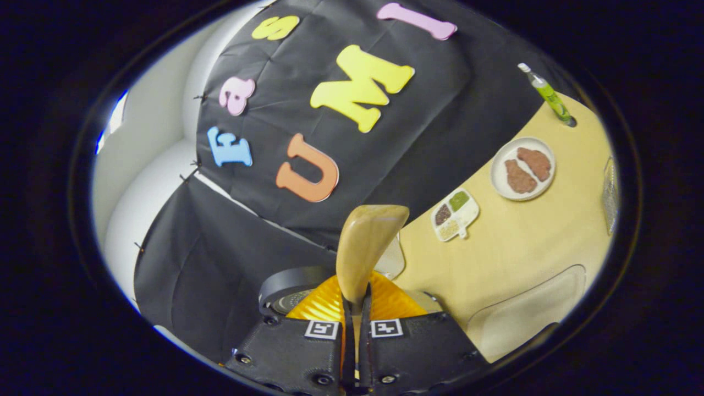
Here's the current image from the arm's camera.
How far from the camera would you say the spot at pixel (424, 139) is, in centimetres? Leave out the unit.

56.2

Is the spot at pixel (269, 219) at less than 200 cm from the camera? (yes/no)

yes

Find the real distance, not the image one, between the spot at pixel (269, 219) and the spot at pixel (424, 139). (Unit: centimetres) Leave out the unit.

89.0

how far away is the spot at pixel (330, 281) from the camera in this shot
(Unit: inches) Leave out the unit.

4.5

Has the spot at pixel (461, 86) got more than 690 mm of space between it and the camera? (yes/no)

no

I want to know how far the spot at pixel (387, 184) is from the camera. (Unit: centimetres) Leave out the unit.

70.3

